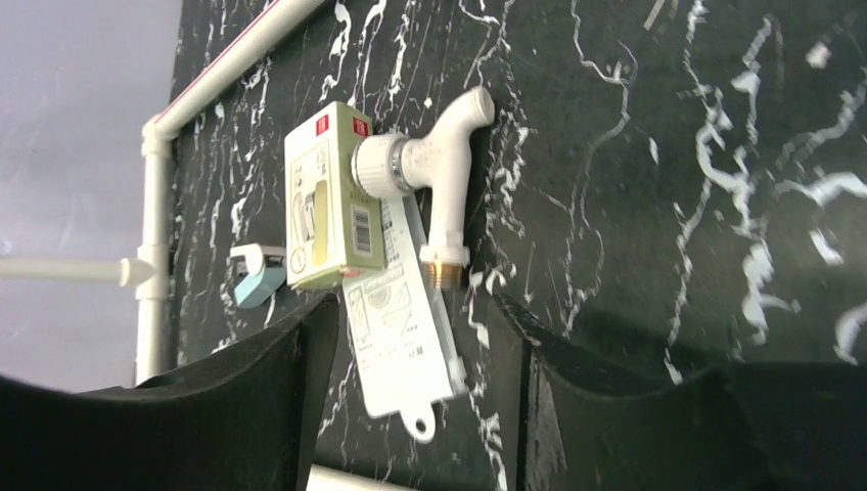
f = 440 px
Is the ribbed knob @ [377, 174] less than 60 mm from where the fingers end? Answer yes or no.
no
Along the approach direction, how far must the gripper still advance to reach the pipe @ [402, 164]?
Around 11.4 cm to go.
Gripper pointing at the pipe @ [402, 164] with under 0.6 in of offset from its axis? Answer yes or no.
no
